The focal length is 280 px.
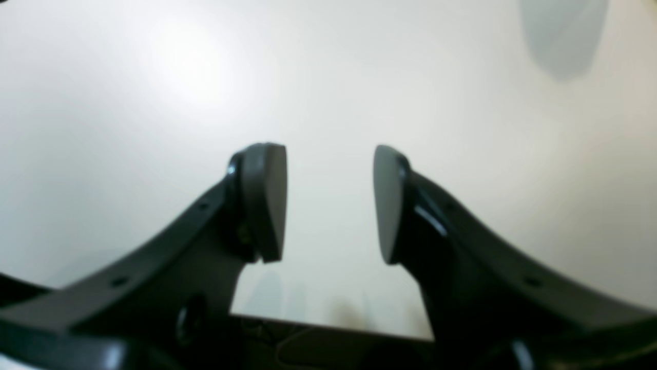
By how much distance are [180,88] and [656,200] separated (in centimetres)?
38.6

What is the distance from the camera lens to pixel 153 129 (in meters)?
0.18

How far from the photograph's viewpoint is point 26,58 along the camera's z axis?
0.17m

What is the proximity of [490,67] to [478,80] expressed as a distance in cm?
1.9

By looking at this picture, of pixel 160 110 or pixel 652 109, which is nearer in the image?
pixel 160 110

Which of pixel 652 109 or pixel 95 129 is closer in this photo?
pixel 95 129

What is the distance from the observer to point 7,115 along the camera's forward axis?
167 millimetres

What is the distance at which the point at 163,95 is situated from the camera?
0.18 metres

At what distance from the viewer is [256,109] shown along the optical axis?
0.19 meters

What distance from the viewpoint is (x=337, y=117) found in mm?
203

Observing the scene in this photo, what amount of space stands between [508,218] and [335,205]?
0.13 m

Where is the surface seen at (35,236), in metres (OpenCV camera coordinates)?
(-0.168, 0.029, 0.158)

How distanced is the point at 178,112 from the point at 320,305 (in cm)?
15.5

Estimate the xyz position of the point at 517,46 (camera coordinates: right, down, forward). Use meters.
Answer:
(0.163, -0.120, 0.241)

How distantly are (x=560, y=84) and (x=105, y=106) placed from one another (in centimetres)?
34.8

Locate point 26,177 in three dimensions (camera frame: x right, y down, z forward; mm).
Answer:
(-178, -5, 163)

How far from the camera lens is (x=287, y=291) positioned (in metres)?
0.17

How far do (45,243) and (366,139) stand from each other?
0.20 meters

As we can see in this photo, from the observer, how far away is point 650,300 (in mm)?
210

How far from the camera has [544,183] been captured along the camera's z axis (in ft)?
0.72
